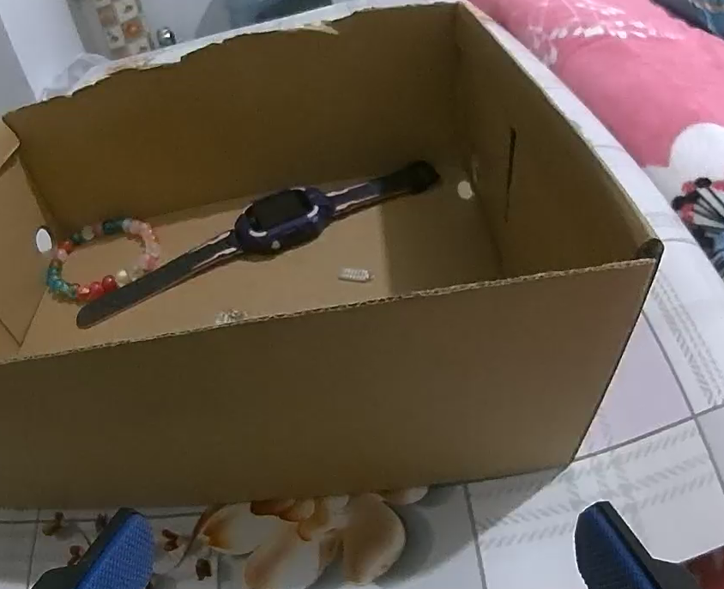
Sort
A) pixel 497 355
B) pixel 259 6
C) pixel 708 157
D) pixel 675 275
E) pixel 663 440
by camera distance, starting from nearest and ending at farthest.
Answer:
pixel 497 355 → pixel 663 440 → pixel 675 275 → pixel 708 157 → pixel 259 6

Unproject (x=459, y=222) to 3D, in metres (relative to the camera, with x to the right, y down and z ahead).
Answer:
(0.055, -0.041, 0.295)

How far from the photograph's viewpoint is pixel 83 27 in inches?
70.26

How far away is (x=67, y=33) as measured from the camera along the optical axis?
5.652ft

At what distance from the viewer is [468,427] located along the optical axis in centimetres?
15.6

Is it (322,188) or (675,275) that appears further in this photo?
(322,188)

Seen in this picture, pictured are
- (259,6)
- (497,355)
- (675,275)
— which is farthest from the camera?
(259,6)

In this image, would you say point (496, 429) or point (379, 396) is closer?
point (379, 396)

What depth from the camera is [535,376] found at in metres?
0.14

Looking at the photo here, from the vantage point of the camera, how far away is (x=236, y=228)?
0.30 m

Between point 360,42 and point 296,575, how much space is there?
0.27 metres

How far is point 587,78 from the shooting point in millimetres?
394

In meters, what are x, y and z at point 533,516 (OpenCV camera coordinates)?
(0.065, 0.082, 0.177)

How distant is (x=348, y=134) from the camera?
0.32 meters

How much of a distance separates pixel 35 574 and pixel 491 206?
0.29 metres

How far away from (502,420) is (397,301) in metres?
0.07

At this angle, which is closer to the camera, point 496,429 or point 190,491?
point 496,429

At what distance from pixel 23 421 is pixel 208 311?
14.1 centimetres

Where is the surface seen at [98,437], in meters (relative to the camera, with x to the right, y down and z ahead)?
(-0.083, 0.042, 0.146)

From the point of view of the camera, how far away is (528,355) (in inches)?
5.08

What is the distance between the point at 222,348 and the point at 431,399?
2.32 inches

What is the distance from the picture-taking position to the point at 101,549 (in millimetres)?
80

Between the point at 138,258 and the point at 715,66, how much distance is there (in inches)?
20.76
